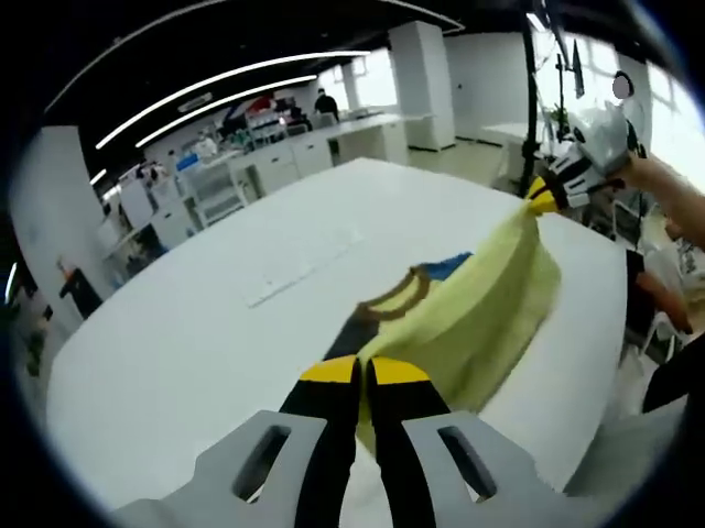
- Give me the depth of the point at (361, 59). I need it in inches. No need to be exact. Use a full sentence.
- Seen from the camera, the point at (361, 59) lies at a depth of 166 in.
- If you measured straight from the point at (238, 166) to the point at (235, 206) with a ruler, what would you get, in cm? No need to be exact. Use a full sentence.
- A straight line from the point at (238, 166) to the point at (235, 206) would be 42 cm long.
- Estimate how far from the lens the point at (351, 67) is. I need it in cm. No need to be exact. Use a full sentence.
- From the lens, the point at (351, 67) is about 457 cm away.
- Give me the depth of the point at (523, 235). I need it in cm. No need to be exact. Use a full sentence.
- The range from the camera to the point at (523, 235) is 24 cm.
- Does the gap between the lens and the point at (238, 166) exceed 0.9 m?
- Yes
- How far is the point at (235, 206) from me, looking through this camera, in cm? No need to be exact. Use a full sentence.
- The range from the camera to the point at (235, 206) is 195 cm.
